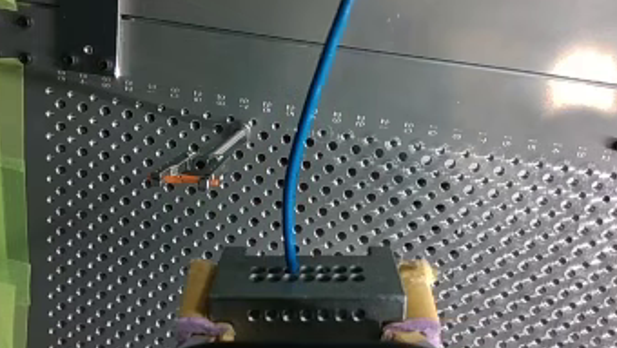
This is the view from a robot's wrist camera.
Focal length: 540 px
Pixel (176, 116) is how far from the camera?
Answer: around 47.3 centimetres
pixel (142, 301) or pixel (392, 28) nearer to camera
Answer: pixel (392, 28)
For this image, determine the depth of pixel (6, 285).
Answer: around 53.2 centimetres
Let me know the depth of pixel (146, 227).
Answer: around 50.4 centimetres
What is the distance between pixel (392, 28) and pixel (146, 227), measured point to point?
Answer: around 28.0 centimetres
From this vantage point, how far off is pixel (129, 58)?
Answer: around 46.4 centimetres
Say the depth of pixel (205, 251).
Answer: around 50.3 centimetres
